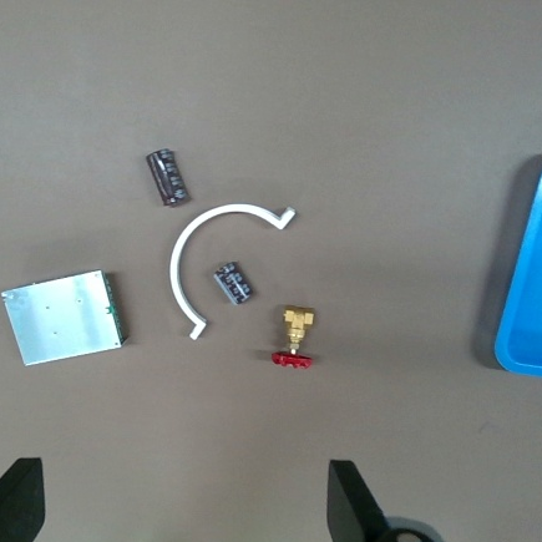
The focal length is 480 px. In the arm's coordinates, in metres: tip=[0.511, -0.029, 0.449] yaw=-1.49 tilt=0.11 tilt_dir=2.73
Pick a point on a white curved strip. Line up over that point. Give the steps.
White curved strip: pixel (234, 208)
Going straight down, the gripper lands at: (226, 289)
Error right in the image ≈ 0.012 m
Error up in the image ≈ 0.095 m
Image right, in the arm's axes = (cos(yaw), sin(yaw)) = (cos(-1.49), sin(-1.49)) = (0.081, -0.997)
Image up, in the arm's axes = (-sin(yaw), cos(yaw)) = (0.997, 0.081)
Move = error right × image right + error up × image up = 0.012 × (0.081, -0.997) + 0.095 × (0.997, 0.081) = (0.096, -0.004) m
Goal = tip + move = (0.511, -0.029) + (0.096, -0.004) = (0.607, -0.033) m
Length of the move = √(0.096² + (-0.004)²) = 0.096 m
Lined up before moving (within 0.02 m)? 0.096 ≥ 0.02, so no
